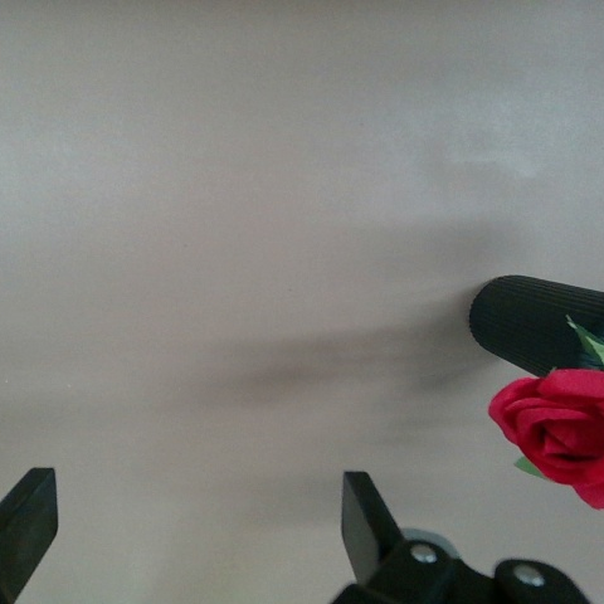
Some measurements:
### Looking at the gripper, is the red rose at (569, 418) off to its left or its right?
Right.

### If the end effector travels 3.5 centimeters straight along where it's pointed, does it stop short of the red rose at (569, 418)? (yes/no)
Yes

